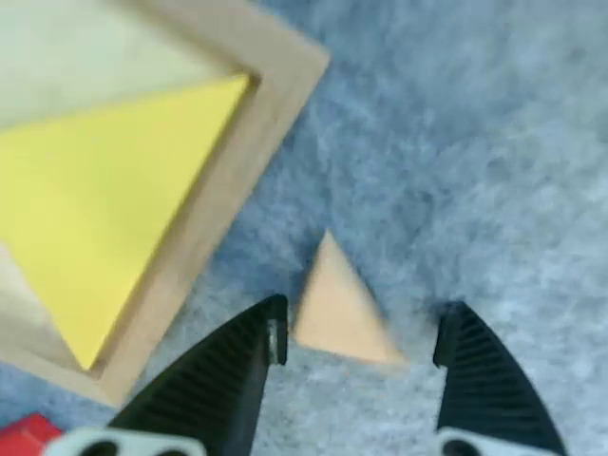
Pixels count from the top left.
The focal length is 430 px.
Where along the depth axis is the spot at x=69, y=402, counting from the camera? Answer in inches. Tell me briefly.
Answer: Looks like 5.7 in.
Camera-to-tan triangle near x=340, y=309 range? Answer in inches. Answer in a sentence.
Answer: The tan triangle near x=340, y=309 sits about 4.2 in away.
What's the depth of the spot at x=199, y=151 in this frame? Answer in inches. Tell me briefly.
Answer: 3.6 in, roughly.
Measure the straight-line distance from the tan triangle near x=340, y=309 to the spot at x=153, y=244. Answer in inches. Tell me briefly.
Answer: Best guess: 1.9 in.
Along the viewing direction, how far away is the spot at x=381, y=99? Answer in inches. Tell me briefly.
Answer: Estimated at 3.7 in.
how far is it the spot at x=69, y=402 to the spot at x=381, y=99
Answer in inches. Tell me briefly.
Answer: About 5.6 in, straight-line.
